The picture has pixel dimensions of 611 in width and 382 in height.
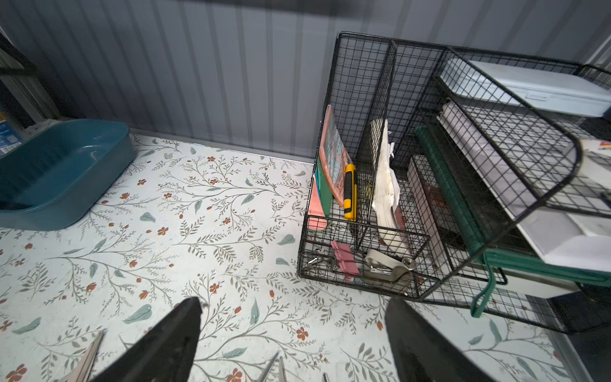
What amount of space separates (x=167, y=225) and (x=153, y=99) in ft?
1.109

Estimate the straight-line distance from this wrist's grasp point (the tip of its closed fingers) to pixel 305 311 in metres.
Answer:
0.236

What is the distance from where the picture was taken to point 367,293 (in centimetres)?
32.3

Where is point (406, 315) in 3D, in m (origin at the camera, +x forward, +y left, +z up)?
(0.083, -0.043, -0.047)

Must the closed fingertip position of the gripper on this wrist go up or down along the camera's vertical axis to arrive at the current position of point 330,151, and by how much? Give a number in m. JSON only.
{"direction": "up", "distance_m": 0.112}

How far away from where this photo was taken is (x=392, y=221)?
30.4 cm

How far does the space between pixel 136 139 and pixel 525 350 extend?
2.711ft

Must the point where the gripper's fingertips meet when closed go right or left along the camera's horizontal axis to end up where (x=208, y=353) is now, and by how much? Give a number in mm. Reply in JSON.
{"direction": "left", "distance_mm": 109}

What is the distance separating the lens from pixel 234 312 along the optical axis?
11.68 inches

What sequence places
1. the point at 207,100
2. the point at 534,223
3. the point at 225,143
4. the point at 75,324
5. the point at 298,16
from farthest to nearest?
the point at 225,143, the point at 207,100, the point at 298,16, the point at 75,324, the point at 534,223

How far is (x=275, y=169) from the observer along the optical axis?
50.1 centimetres

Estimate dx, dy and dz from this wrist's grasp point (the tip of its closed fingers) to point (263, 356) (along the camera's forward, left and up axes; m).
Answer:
(0.171, 0.041, -0.146)

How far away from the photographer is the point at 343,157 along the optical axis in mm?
477

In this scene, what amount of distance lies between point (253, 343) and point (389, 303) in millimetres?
243

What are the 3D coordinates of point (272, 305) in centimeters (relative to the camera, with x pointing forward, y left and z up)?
(30.6, 3.4, -15.7)

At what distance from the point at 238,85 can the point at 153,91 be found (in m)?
0.231

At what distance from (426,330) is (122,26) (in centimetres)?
64.9

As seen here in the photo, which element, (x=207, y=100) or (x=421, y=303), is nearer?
(x=421, y=303)

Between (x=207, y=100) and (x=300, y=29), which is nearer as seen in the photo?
(x=300, y=29)

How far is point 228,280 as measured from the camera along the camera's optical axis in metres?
0.325

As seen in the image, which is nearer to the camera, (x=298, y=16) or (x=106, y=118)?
(x=298, y=16)

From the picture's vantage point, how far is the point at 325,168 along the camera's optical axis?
36.6cm

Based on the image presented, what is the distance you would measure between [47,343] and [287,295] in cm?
29.6

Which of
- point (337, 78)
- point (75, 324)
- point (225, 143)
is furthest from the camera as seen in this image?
point (225, 143)

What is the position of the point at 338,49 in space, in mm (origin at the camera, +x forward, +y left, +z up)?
(385, -76, 230)

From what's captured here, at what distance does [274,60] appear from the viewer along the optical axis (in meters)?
0.426

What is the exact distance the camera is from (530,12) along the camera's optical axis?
0.319 m
